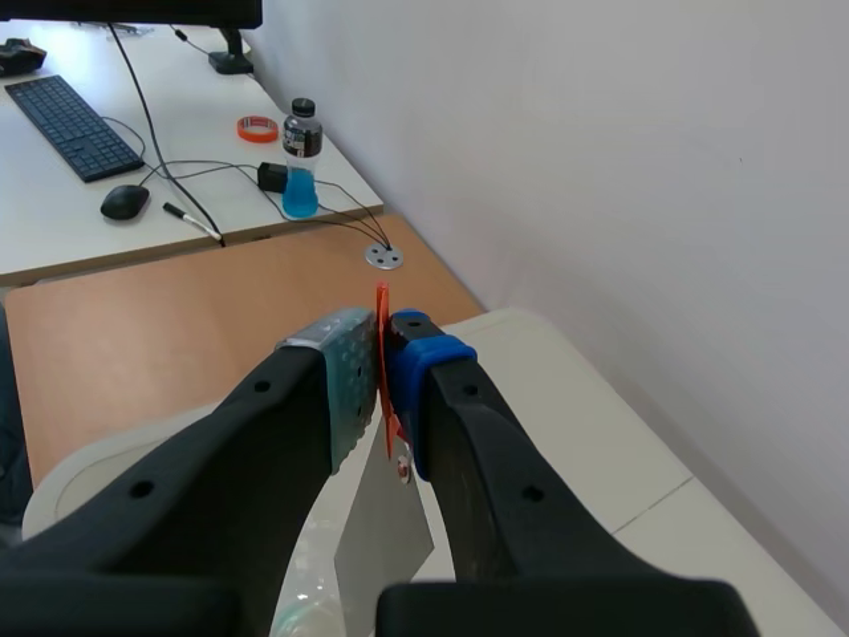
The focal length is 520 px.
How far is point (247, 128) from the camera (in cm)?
118.2
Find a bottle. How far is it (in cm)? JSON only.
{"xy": [301, 129], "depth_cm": 89.0}
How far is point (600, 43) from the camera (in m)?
0.61
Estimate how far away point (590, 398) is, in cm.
56.6
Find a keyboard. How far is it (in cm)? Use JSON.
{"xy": [93, 149], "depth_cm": 100.5}
